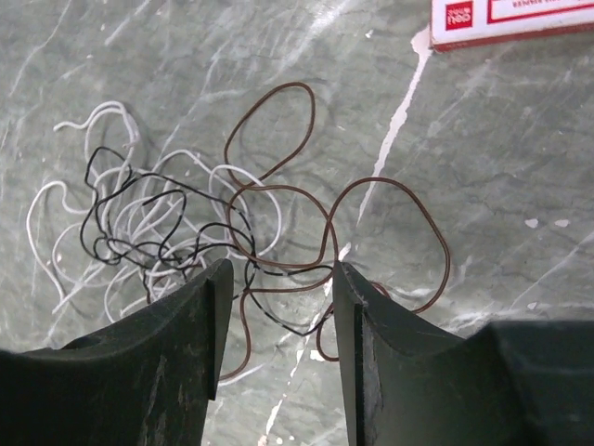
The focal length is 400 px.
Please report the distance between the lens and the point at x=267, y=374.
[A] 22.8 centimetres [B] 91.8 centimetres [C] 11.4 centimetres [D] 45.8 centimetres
[A] 22.8 centimetres
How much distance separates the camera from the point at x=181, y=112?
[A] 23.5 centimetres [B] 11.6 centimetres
[A] 23.5 centimetres
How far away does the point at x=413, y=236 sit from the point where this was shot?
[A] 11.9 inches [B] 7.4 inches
[B] 7.4 inches
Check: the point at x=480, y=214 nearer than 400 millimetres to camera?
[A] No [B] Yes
[B] Yes
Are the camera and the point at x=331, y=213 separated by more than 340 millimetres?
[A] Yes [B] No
[B] No
